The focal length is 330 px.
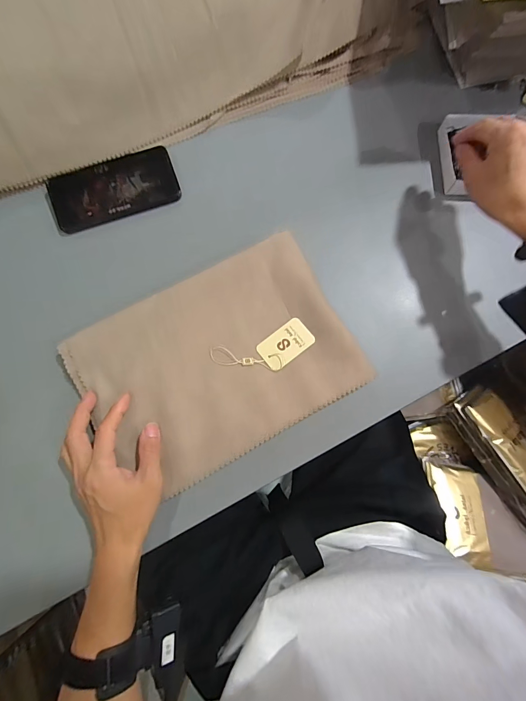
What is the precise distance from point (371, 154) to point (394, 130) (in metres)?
0.049

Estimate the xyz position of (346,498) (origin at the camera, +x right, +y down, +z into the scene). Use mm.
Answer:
(113, 199, 449)

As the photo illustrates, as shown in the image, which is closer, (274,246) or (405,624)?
(405,624)

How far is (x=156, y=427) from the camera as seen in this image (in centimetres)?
37.4

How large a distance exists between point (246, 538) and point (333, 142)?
0.568 m

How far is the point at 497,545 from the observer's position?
32.88 inches

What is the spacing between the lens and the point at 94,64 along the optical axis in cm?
42.2

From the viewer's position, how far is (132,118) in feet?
1.476

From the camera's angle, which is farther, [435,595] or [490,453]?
[490,453]

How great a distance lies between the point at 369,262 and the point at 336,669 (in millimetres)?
431

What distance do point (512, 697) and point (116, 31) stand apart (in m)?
0.734

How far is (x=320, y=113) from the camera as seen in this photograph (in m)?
0.486

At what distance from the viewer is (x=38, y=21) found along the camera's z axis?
40.6 centimetres

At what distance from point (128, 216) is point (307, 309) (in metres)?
0.275

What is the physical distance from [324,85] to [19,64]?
40.0 centimetres

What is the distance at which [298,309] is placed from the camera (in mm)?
410

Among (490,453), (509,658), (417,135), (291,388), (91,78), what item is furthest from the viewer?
(490,453)

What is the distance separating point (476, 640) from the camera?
23.4cm

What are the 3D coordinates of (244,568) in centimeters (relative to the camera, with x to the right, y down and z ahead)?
(-2.4, 28.5, 43.6)

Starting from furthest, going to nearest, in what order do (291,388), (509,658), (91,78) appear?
(91,78)
(291,388)
(509,658)

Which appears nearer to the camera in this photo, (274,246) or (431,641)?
(431,641)

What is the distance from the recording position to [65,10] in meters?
0.409

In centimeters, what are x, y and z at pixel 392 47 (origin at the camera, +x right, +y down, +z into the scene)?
(19.5, -45.5, 50.0)
